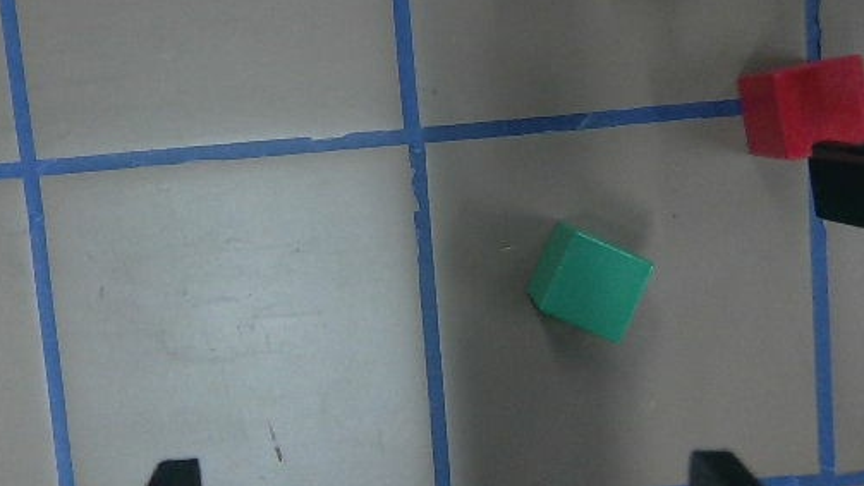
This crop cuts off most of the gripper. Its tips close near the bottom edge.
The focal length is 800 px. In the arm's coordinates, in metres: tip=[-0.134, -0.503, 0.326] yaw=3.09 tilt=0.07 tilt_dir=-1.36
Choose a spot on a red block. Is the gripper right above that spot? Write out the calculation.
Red block: at (806, 105)
Spot straight below the gripper: (412, 256)
Gap right in the image ≈ 0.212 m
Gap up in the image ≈ 0.086 m
Image right, in the arm's axes = (cos(yaw), sin(yaw)) = (cos(3.09), sin(3.09)) = (-0.999, 0.052)
Image up, in the arm's axes = (-sin(yaw), cos(yaw)) = (-0.052, -0.999)
Move = gap right * image right + gap up * image up = 0.212 * (-0.999, 0.052) + 0.086 * (-0.052, -0.999) = (-0.216, -0.075) m
Target = tip + move = (-0.134, -0.503) + (-0.216, -0.075) = (-0.350, -0.578) m
Length of the move = sqrt((-0.216)^2 + (-0.075)^2) = 0.229 m
Lined up (within 0.02 m)? 0.229 >= 0.02, so no
